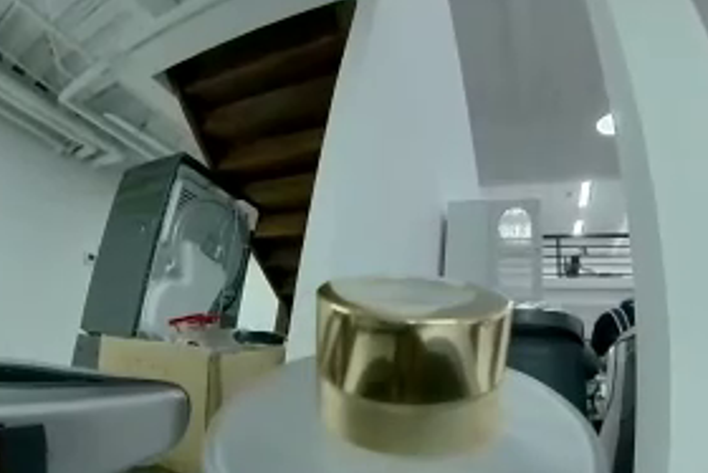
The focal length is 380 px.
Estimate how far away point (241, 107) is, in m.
2.057
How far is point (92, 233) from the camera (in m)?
2.670
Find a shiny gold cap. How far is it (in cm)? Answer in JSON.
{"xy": [410, 352], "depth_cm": 5.4}
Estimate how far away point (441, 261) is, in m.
2.142
